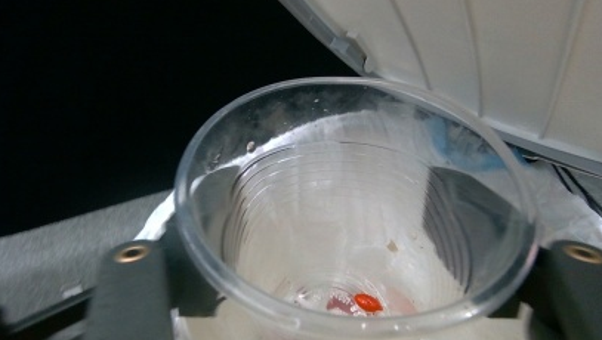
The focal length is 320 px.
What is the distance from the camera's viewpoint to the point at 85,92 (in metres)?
0.85

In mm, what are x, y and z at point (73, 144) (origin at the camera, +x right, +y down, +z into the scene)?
(-653, -74, 924)

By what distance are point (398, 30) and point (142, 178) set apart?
1.10m

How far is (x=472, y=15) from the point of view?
0.12m

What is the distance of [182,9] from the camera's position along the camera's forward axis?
0.81 metres

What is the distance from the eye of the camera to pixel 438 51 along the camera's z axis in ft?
0.50

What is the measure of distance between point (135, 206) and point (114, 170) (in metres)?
0.21

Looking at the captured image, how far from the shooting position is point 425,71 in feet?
0.59

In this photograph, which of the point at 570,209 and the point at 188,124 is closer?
the point at 570,209

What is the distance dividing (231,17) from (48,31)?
16.67 inches

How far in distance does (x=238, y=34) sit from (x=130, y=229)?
82.3 cm

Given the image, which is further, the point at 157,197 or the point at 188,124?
the point at 157,197

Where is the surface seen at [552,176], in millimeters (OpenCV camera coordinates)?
(136, 4, 170)

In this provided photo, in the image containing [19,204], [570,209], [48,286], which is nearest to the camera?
[570,209]

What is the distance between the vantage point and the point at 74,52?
0.78m

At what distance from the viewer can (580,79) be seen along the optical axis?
0.11m

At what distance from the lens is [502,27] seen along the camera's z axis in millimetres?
112

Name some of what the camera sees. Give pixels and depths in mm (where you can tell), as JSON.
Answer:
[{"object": "bin lid", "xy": [511, 56], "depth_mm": 123}, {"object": "clear plastic cup", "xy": [355, 212]}]
